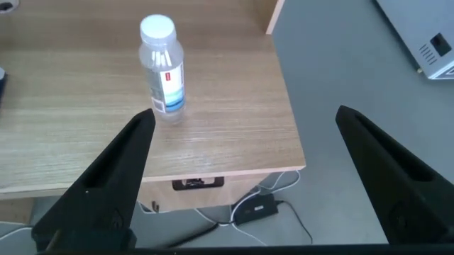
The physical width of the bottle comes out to 4.7cm.
